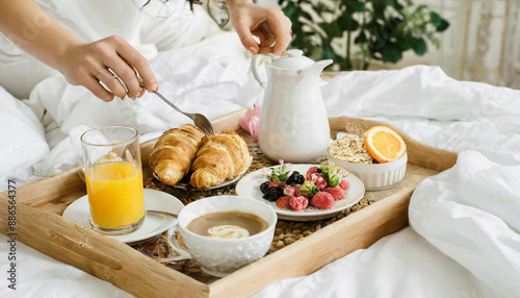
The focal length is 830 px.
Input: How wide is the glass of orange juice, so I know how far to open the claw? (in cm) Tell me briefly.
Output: Looks like 7.3 centimetres.
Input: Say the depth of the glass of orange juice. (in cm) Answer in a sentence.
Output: It's roughly 105.9 centimetres from the lens.
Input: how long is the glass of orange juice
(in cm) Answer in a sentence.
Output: I'd say 13.8 centimetres.
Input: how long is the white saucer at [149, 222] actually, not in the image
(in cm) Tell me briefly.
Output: About 15.6 centimetres.
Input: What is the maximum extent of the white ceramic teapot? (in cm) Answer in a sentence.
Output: I'd guess 17.0 centimetres.
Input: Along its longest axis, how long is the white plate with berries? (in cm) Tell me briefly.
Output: Maybe 17.6 centimetres.
